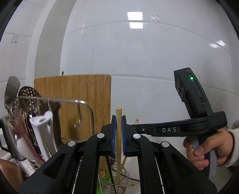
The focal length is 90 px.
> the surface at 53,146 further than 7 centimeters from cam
yes
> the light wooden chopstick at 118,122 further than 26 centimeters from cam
no
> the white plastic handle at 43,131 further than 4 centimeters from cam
yes
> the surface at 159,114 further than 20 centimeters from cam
yes
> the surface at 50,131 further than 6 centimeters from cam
yes
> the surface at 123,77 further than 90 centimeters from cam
no
